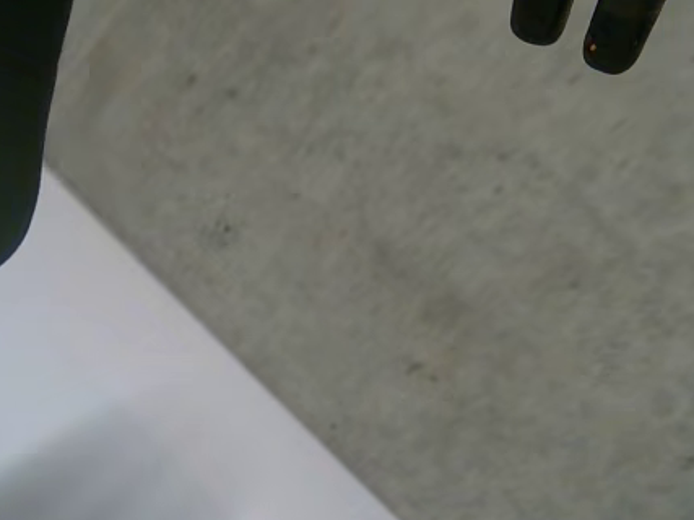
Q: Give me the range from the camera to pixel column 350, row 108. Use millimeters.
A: It's roughly 536mm from the lens.
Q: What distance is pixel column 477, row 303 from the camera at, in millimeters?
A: Roughly 539mm.
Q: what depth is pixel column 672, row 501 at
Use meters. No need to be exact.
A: About 0.53m from the camera.
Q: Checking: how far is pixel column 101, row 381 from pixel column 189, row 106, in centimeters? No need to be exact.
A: Around 26cm.
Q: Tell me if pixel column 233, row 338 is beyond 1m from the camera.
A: no
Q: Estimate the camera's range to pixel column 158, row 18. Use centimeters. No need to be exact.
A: Roughly 55cm from the viewpoint.
